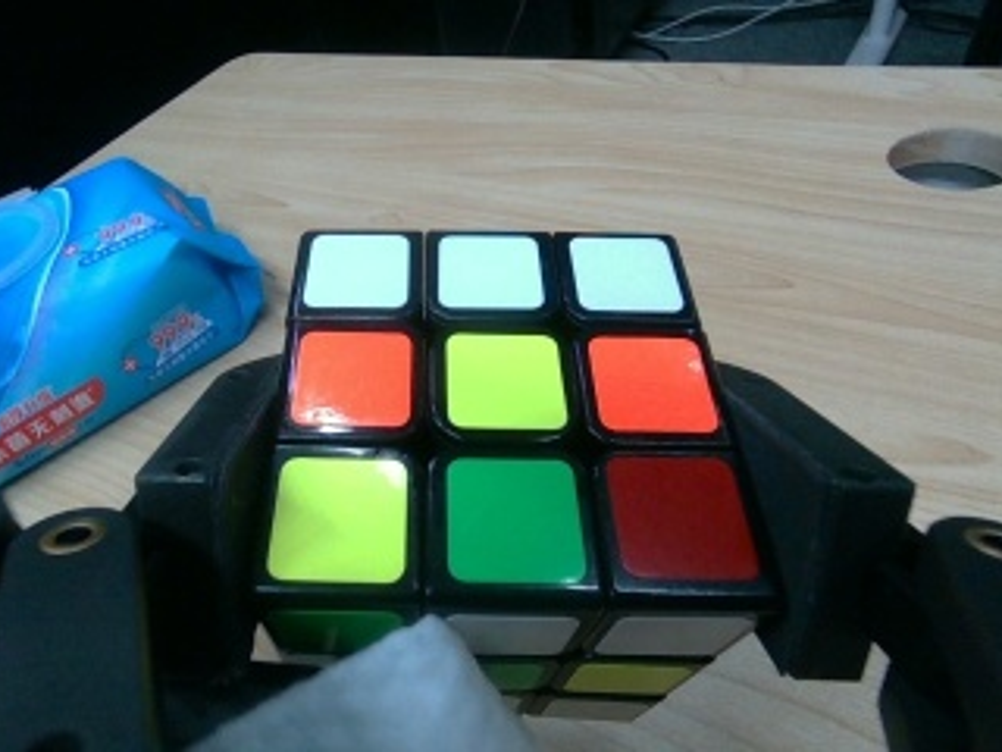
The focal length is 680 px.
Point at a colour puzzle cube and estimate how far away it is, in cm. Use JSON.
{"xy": [508, 490], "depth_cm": 6.9}
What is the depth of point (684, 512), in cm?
6.8
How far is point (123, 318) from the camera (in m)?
0.28
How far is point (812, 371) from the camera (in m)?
0.24
